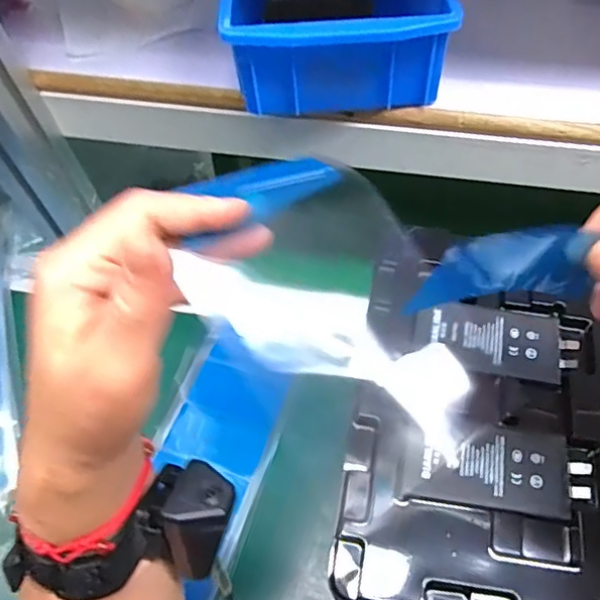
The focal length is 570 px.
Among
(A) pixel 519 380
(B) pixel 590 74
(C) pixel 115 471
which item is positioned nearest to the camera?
(C) pixel 115 471

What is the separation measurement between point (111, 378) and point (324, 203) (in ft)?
0.402

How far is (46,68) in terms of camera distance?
392 mm

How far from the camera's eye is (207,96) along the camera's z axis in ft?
1.235

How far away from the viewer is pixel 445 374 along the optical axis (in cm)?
31.4

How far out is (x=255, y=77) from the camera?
1.070ft

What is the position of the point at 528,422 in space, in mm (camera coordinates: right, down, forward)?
(125, 66, 301)

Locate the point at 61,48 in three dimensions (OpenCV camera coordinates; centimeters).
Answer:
(-16.1, -17.1, 39.8)

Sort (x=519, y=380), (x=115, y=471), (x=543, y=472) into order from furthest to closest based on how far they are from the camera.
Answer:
(x=519, y=380), (x=543, y=472), (x=115, y=471)

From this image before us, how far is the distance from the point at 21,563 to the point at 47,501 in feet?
0.173

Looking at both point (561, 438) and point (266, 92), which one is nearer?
point (561, 438)

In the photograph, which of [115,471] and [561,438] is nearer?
[115,471]

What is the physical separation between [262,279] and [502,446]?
15.3 cm

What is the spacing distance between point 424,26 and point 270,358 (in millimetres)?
202

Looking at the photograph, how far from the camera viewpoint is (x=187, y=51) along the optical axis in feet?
1.395

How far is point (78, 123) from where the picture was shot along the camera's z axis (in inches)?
17.06

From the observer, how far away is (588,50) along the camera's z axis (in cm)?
45.9

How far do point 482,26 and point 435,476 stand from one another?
39.2 centimetres

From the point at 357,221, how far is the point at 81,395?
14.0 cm

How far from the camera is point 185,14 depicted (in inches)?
16.41

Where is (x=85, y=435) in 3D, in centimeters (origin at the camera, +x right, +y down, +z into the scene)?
(-7.7, 4.9, 21.4)

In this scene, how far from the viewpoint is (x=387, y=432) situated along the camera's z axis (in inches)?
11.76

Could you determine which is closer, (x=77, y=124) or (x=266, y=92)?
(x=266, y=92)
